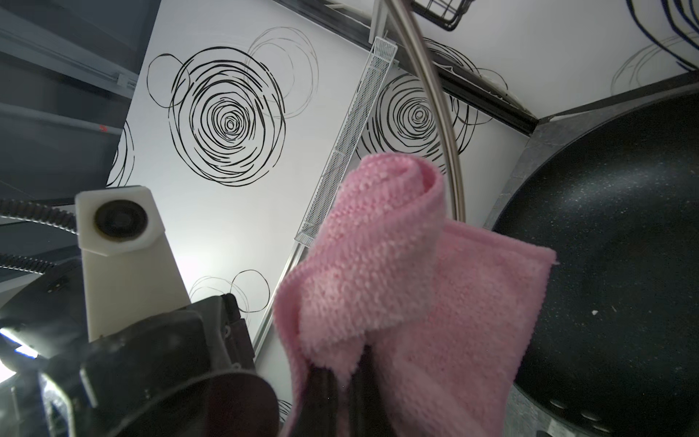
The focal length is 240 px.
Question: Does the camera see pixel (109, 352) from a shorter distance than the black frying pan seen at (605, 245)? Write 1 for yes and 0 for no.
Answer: 1

